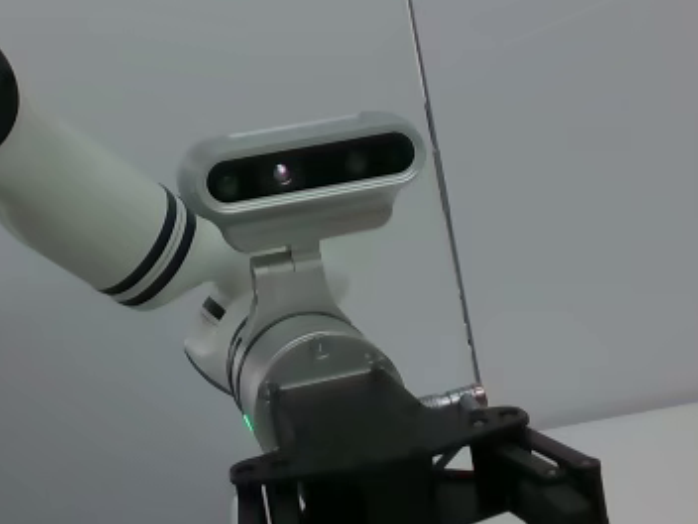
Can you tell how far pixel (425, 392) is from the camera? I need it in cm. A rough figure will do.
It's roughly 88 centimeters from the lens.
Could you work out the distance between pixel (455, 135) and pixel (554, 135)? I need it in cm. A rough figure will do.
That's roughly 7 centimeters.
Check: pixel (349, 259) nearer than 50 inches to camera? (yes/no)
yes
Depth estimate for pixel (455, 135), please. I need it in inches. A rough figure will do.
I'd say 34 inches.
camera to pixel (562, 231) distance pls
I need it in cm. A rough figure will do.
It's 87 centimeters away.
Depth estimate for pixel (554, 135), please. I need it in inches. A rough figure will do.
The depth is 34 inches.
